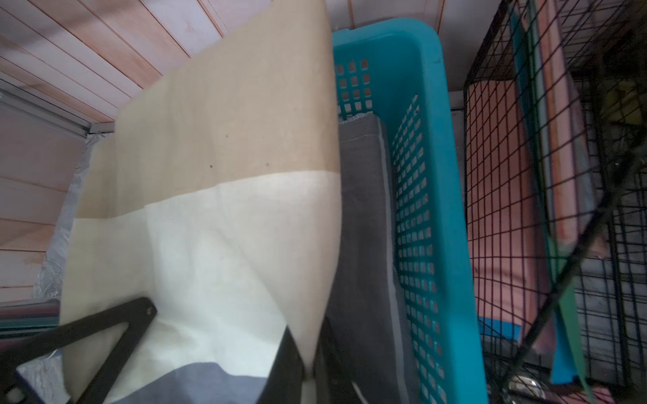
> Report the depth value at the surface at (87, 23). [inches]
11.2 in
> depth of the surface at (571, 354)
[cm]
10.1 cm
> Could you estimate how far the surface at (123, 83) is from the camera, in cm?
38.5 cm
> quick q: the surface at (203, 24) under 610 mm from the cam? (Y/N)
Y
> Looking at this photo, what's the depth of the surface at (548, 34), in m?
0.118 m
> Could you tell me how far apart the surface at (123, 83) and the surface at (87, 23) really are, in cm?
10.9 cm
